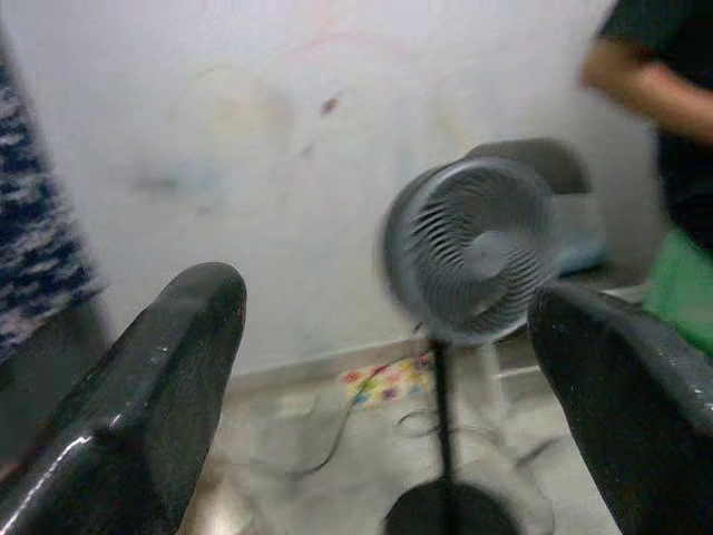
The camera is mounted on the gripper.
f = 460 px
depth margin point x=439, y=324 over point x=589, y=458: 53 cm.
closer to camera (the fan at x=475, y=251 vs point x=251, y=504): The fan at x=475, y=251.
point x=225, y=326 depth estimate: 9 cm.
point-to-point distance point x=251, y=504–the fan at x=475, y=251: 82 cm.
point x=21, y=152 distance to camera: 87 cm.
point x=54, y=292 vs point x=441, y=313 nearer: Point x=441, y=313.
